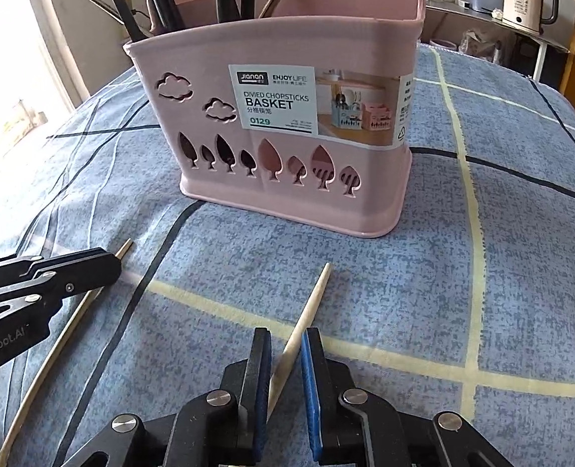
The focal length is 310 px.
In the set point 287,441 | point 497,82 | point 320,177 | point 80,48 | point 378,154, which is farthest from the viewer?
point 80,48

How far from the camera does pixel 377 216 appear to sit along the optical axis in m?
0.155

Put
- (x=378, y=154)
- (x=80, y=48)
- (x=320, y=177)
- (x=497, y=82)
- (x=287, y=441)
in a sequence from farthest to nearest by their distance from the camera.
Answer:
(x=80, y=48), (x=497, y=82), (x=320, y=177), (x=378, y=154), (x=287, y=441)

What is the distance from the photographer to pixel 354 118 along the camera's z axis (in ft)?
0.380

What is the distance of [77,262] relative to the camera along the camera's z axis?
135 mm

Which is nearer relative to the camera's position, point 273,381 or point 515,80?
point 273,381

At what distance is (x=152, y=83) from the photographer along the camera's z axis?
14.0 centimetres

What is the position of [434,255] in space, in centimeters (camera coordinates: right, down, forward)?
(7.5, 1.0, 14.4)

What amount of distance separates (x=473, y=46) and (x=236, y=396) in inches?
57.99

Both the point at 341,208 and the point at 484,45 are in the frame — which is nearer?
the point at 341,208

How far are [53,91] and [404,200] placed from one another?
5.164 ft

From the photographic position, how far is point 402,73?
3.78 inches

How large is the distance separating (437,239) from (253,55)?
0.414ft

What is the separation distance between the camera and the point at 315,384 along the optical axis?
0.271ft

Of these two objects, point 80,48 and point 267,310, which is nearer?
point 267,310

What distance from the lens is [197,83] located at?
0.131 m

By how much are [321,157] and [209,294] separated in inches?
3.35

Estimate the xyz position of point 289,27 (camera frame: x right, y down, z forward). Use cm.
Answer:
(0.1, -7.5, 9.3)

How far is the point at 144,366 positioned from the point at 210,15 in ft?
0.619

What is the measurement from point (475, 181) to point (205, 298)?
182 mm

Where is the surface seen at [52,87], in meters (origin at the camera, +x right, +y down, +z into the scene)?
(-1.067, -0.709, 0.985)

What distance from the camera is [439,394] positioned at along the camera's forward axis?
0.331 ft

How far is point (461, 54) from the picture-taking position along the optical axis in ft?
1.152
